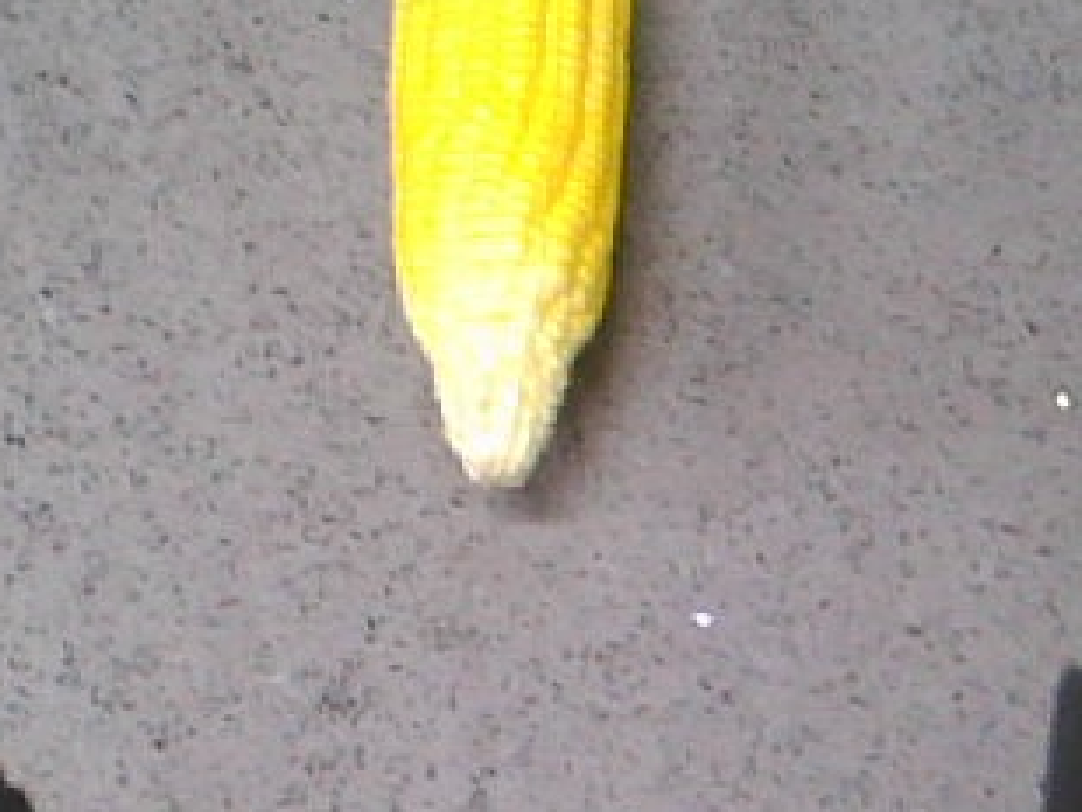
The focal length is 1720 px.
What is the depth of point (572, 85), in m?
0.34
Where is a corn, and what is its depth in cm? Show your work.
Position in the image: (509, 68)
Endpoints: (395, 121), (622, 127)
Apparent size = sqrt((622 - 395)^2 + (127 - 121)^2) = 227 px
Physical size ≈ 4.5 cm
Distance = focal length * physical size / apparent size = 1720 * 4.5 / 227 = 34.1 cm
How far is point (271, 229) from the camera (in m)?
0.37
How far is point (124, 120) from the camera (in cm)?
39.2
